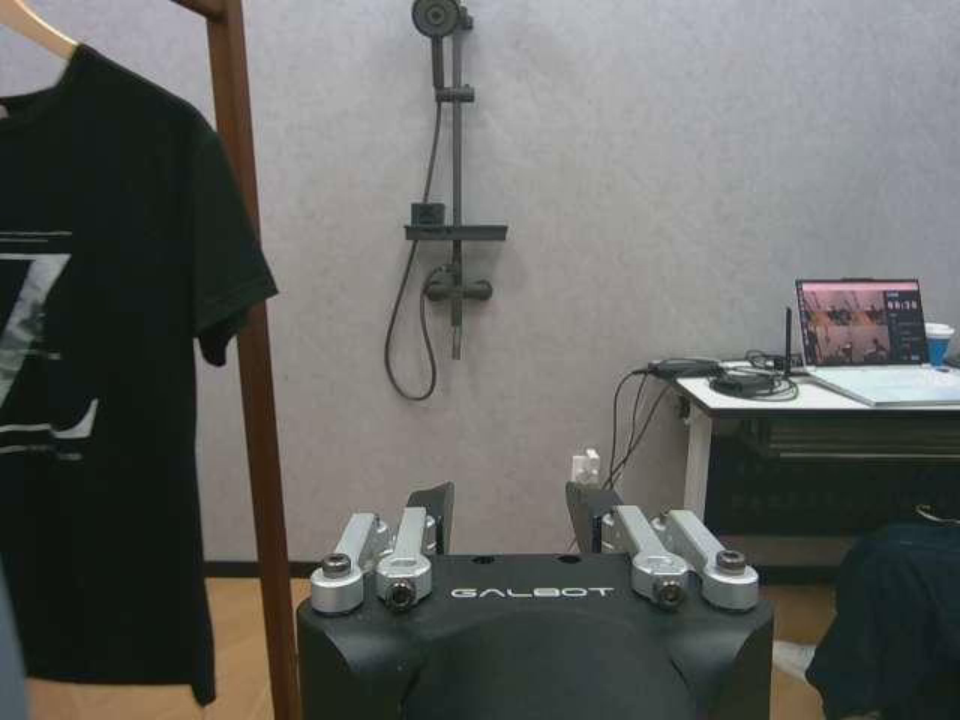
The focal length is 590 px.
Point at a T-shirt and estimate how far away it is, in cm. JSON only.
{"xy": [131, 258], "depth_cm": 55.0}
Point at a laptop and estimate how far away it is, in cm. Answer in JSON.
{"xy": [861, 326], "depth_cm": 149.3}
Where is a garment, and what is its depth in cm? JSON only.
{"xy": [888, 653], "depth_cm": 100.6}
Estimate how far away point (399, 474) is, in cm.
184.6
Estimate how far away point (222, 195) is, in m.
0.564
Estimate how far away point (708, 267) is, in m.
1.699
